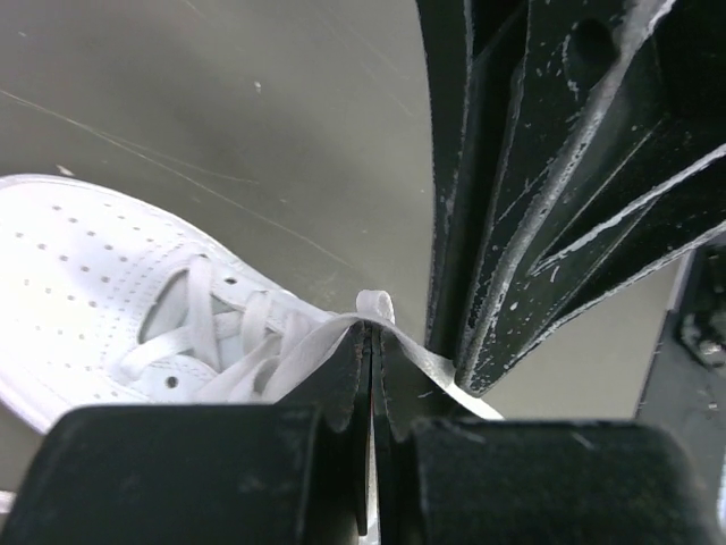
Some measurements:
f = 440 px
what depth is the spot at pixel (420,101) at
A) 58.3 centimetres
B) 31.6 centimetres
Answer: B
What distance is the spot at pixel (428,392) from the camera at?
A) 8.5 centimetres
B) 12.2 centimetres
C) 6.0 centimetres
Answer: A
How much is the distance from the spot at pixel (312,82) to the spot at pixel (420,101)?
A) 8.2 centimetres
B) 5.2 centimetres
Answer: A
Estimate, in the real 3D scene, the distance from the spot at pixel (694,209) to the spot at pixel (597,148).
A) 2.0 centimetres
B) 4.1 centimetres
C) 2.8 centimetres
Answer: B
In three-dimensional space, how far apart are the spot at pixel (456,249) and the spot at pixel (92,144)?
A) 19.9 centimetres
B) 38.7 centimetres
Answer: A
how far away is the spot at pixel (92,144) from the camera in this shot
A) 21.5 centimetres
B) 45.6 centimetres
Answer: A
